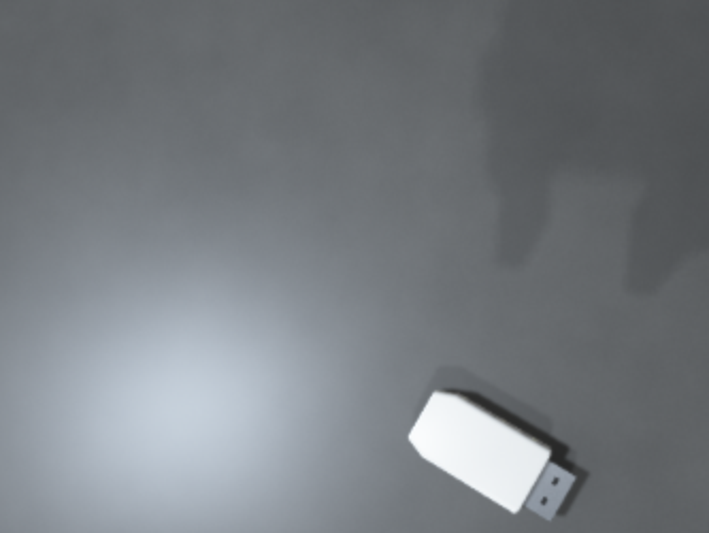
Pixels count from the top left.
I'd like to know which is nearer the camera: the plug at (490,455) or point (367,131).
the plug at (490,455)

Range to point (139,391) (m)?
0.241 m

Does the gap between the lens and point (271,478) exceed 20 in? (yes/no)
no

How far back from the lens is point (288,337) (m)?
0.232 m

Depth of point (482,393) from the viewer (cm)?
21.5 cm

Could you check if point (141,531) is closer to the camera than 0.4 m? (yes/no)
yes

